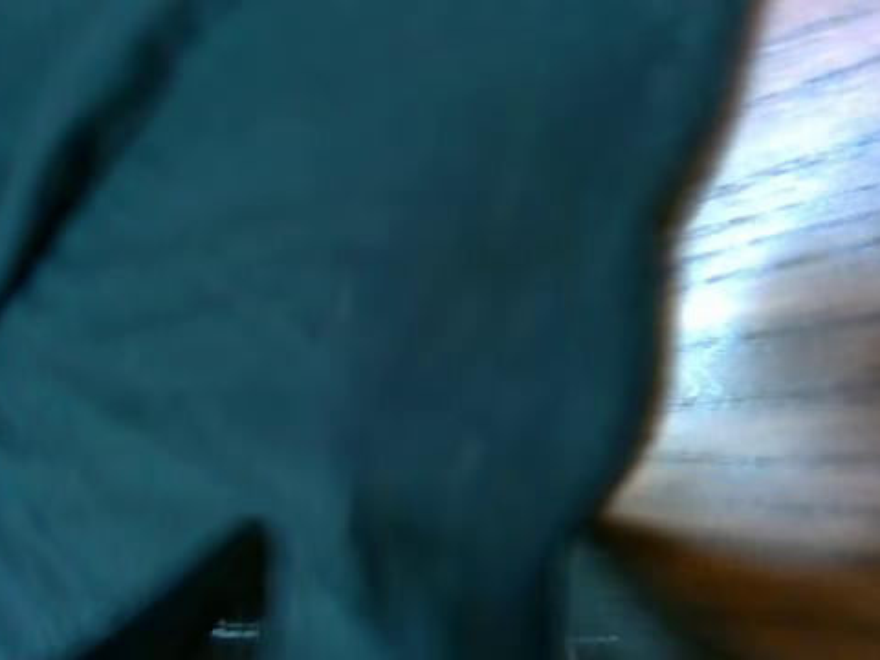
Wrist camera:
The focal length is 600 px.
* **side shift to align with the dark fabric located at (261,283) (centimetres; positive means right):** -4
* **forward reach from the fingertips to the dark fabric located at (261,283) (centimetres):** 7
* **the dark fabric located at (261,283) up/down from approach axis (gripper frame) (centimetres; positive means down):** -2
